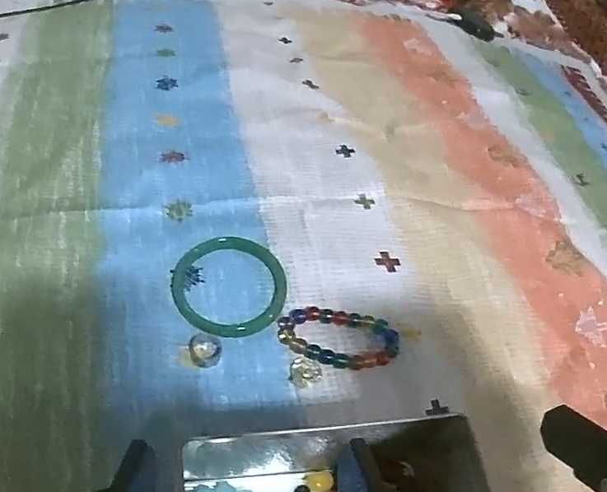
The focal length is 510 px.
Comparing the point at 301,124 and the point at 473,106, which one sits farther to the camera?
the point at 473,106

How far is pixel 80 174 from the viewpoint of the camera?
35.8 cm

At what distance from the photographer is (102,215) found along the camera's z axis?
337 mm

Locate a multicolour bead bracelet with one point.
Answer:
[339, 336]

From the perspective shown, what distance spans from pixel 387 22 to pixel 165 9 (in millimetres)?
304

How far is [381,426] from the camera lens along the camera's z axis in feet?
0.72

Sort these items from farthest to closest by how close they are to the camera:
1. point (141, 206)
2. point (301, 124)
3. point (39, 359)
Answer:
point (301, 124) > point (141, 206) > point (39, 359)

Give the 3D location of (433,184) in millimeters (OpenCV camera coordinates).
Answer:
(114, -56, 435)

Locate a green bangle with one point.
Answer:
[228, 299]

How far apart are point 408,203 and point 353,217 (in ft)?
0.18

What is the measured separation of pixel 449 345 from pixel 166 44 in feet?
1.36

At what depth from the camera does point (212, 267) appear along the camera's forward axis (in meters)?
0.33

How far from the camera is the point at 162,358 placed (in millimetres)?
279

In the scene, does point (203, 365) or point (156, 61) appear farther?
point (156, 61)

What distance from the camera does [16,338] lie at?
0.26m

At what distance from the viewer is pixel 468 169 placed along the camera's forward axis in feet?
1.53

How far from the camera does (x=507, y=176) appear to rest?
48.2 cm

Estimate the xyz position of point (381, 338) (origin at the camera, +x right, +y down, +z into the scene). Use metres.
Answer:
(0.051, 0.058, 0.320)

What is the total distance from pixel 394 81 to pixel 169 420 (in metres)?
0.45

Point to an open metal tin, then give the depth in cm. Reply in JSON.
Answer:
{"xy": [435, 437], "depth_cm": 23.4}
